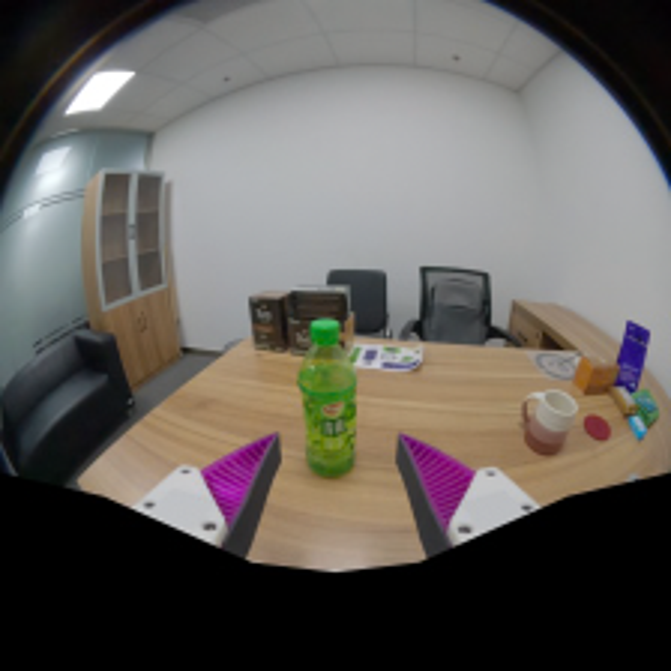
Depth to the spot at [390, 199], please.
[a] 0.38 metres
[b] 0.78 metres
[c] 3.23 metres
[d] 1.59 metres
Answer: d
Compare the depth of the spot at [148, 363] and the spot at [360, 259]. Which is farther?
[a] the spot at [360, 259]
[b] the spot at [148, 363]
Answer: b
Looking at this photo, what's the depth of the spot at [408, 205]?
[a] 3.23 metres
[b] 2.25 metres
[c] 1.57 metres
Answer: c
What's the depth of the spot at [145, 357] in this frame?
[a] 3.29 metres
[b] 2.06 metres
Answer: b
Camera distance of the spot at [187, 187]?
[a] 3.73 metres
[b] 14.39 metres
[c] 1.90 metres
[d] 7.32 metres
Answer: c
